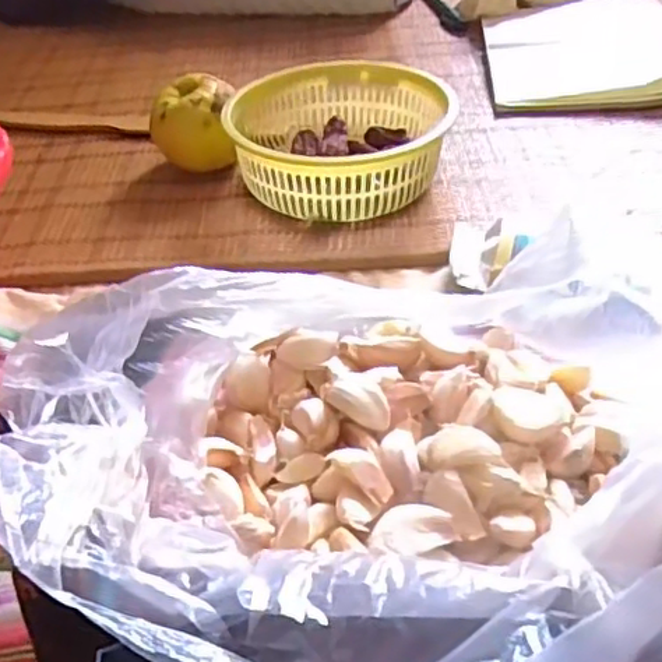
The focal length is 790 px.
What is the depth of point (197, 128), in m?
0.538
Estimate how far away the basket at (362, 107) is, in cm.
55.5
